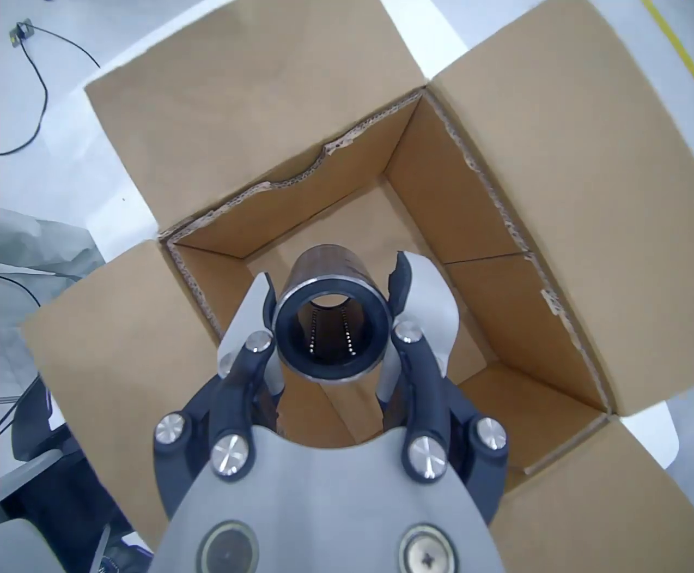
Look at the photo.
Estimate the distance from the camera to the dark metal cylinder at x=331, y=320. Use inches. No need to be exact. Digits only.
6
Tell me the distance from the viewpoint to the point at x=379, y=307. Use inches. No need to be exact. Digits only.
4
camera to the box at x=478, y=179 distance pls
Use inches. No need to be exact. Digits only.
8
If you measured from the camera, would the point at x=445, y=274 or the point at x=597, y=382 be closer?
point at x=597, y=382
What depth does the camera see the point at x=591, y=272 at? Use inches. No need to be exact. Digits only.
7
I need to know which of the point at x=396, y=321 and the point at x=182, y=379 is farther from the camera.
point at x=182, y=379
Need depth of the point at x=465, y=367 from the camera. Use inches. No need to be exact. Digits only.
14
